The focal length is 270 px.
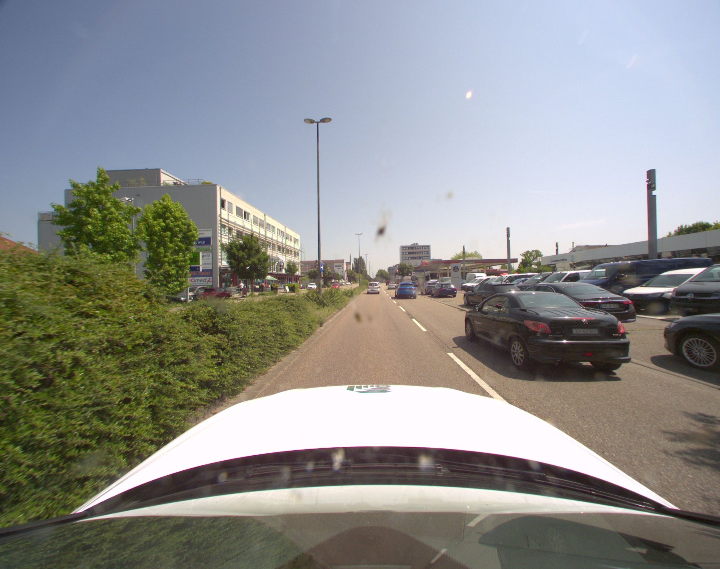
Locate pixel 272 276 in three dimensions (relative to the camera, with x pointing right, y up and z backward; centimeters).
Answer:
(-1593, 101, -4611)

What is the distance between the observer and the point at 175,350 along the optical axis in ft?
8.48

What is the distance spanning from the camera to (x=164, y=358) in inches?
97.5

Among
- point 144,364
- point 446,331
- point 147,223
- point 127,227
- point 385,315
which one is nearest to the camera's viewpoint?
point 144,364

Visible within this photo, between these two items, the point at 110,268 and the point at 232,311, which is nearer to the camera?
the point at 110,268

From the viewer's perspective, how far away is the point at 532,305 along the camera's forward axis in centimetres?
475

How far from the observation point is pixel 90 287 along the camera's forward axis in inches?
87.5

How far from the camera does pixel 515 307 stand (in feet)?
17.1

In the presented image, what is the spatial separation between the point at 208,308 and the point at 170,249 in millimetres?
18769

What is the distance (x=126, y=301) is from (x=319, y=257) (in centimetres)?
1206

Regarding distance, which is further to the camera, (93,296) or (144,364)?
(144,364)

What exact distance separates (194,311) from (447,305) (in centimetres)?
1706

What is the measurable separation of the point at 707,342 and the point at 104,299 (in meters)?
8.30

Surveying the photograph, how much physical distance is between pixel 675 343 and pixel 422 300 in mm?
18437

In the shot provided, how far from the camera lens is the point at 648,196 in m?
15.5

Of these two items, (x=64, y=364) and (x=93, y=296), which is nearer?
(x=64, y=364)

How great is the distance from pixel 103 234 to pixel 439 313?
58.9ft

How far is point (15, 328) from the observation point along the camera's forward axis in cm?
153

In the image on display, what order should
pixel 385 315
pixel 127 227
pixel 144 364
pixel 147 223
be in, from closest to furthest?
pixel 144 364
pixel 385 315
pixel 127 227
pixel 147 223

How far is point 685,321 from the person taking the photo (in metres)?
4.90

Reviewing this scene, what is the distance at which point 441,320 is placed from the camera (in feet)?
36.7

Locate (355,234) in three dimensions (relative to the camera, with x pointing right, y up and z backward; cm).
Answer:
(-177, 876, -4924)

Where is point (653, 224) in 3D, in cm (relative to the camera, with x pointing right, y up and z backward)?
(1639, 326, -1533)
